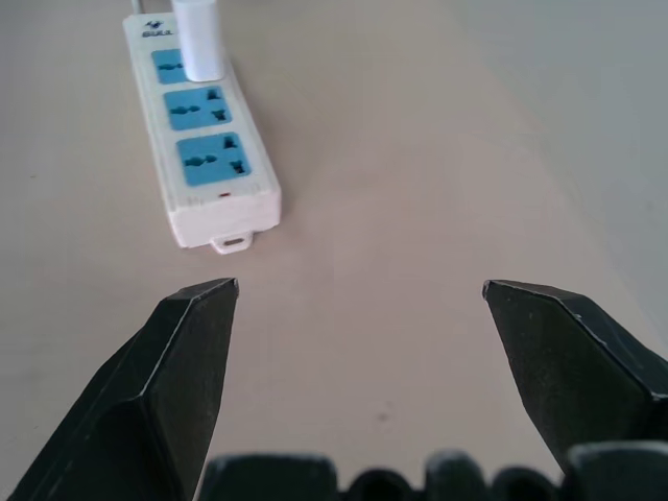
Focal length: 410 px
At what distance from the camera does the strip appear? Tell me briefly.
About 22.5 cm from the camera.
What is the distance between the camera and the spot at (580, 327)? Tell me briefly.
About 7.0 cm.
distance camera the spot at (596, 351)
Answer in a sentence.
It's roughly 6.6 cm from the lens.
